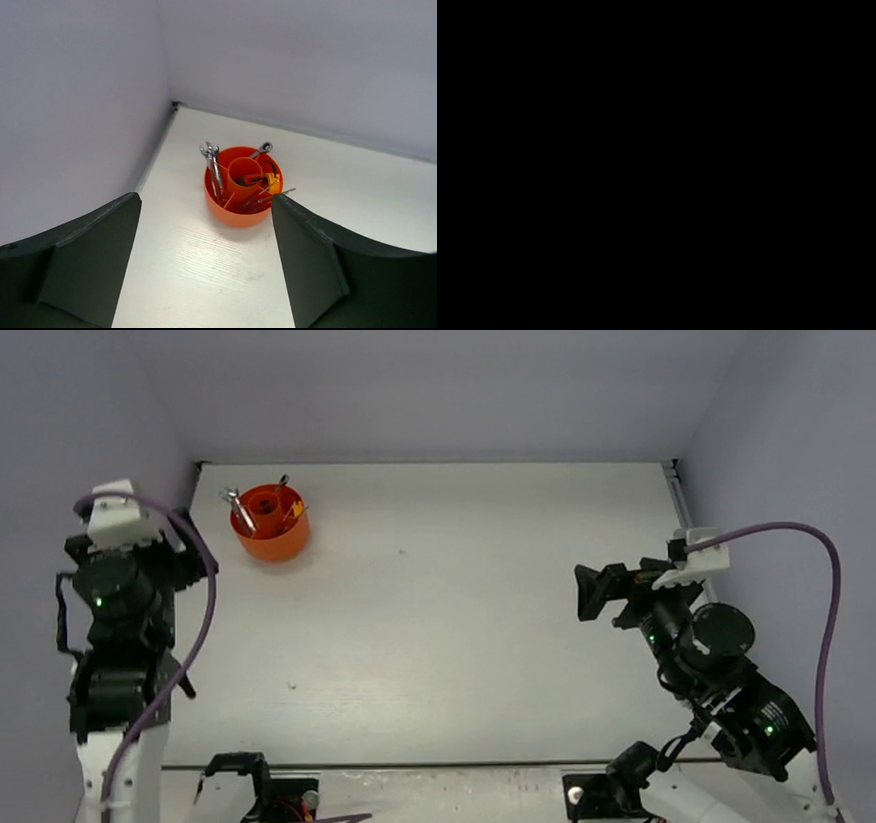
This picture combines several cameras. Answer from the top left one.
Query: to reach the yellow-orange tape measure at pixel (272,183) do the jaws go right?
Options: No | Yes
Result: Yes
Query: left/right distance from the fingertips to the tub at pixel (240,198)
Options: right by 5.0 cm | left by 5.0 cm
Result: right by 5.0 cm
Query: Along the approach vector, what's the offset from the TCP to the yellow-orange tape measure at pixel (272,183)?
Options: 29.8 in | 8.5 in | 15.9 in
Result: 8.5 in
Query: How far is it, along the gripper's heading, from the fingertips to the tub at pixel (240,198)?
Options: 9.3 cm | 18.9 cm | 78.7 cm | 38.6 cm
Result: 18.9 cm
